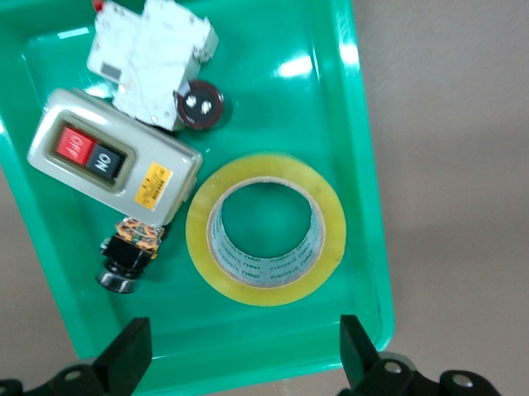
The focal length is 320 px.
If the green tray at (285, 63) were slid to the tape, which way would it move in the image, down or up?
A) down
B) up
A) down
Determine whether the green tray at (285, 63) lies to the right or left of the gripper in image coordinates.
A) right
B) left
A) right
